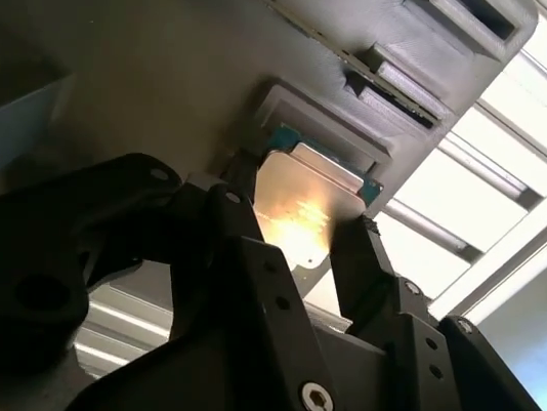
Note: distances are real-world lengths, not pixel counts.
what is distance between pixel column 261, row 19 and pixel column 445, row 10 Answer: Approx. 6.4 cm
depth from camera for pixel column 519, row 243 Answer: Approx. 20.9 cm
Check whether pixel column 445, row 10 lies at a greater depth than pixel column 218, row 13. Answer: No
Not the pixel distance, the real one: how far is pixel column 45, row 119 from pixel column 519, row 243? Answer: Approx. 23.3 cm
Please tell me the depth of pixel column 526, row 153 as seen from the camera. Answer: Approx. 18.5 cm
